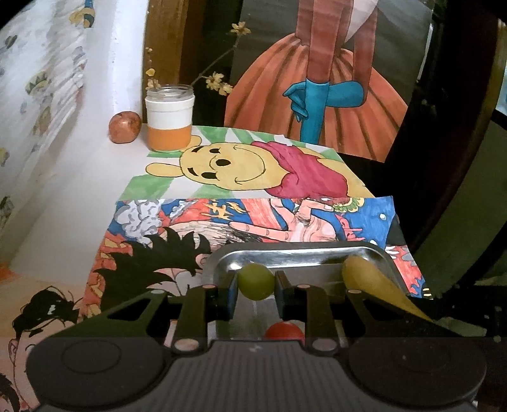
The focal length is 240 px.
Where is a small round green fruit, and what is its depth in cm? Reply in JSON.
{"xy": [256, 281], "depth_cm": 13.4}
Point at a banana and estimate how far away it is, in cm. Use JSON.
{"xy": [374, 280], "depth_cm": 18.1}
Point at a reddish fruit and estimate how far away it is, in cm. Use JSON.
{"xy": [124, 127], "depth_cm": 35.8}
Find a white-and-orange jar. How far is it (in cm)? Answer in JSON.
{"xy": [170, 122], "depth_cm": 34.2}
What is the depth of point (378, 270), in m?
0.19
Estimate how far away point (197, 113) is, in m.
0.65
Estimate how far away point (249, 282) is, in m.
0.13
